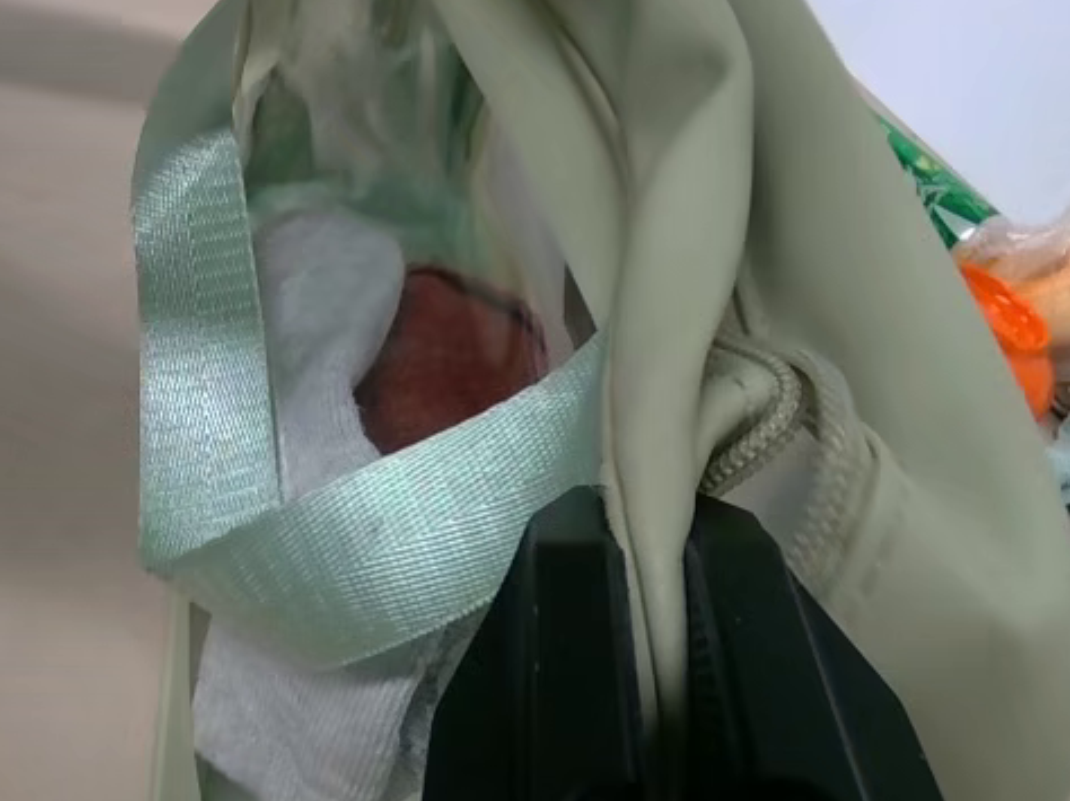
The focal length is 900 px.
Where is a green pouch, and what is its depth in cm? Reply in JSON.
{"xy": [793, 359], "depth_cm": 10.2}
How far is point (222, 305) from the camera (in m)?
0.147
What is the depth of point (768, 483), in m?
0.095
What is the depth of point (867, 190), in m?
0.103
